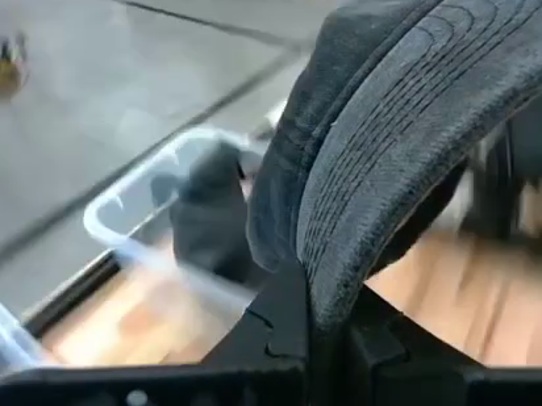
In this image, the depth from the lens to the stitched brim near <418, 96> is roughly 8.4 centimeters.
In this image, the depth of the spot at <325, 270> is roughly 8.6 centimeters.
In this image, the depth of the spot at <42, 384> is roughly 3.6 centimeters.
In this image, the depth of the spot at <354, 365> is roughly 7.2 centimeters.
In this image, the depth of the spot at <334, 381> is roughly 8.1 centimeters.
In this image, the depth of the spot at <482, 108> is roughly 7.3 centimeters.
